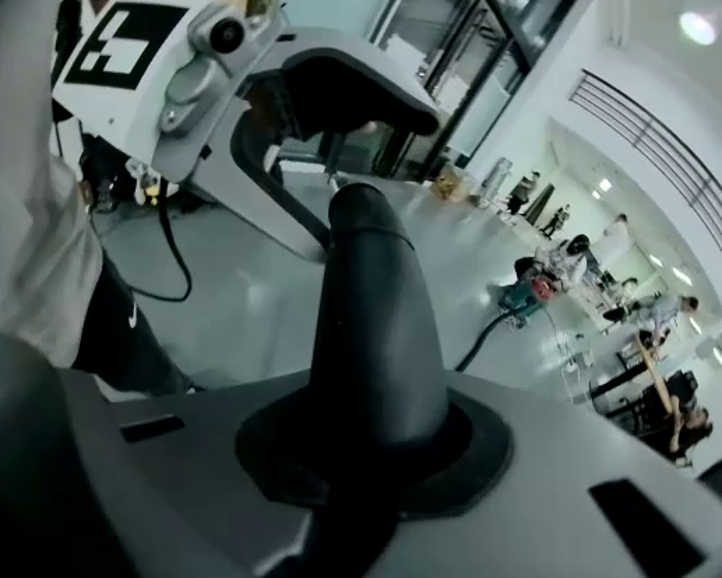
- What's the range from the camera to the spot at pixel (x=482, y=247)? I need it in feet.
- ~8.4 ft
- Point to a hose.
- (x=483, y=337)
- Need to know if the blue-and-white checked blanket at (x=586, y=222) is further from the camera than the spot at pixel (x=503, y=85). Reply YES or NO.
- not in view
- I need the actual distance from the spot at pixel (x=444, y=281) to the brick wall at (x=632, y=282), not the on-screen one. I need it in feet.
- not in the image
